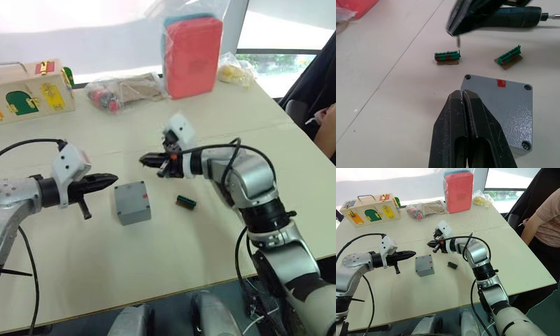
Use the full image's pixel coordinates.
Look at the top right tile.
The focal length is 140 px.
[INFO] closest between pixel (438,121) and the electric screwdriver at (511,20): pixel (438,121)
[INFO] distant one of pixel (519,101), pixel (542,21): pixel (542,21)
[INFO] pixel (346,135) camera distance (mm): 217
